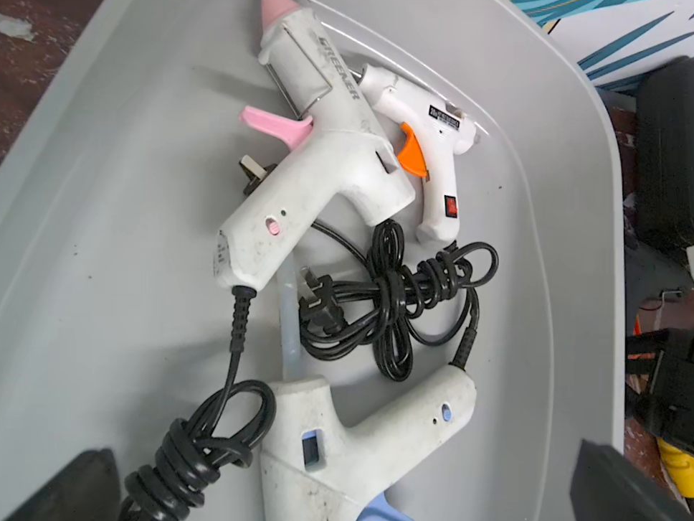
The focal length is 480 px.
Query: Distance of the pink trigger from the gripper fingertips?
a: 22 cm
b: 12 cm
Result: a
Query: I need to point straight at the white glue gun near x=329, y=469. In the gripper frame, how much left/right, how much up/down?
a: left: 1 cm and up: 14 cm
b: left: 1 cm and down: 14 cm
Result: b
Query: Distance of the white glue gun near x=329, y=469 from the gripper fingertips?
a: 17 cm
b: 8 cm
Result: a
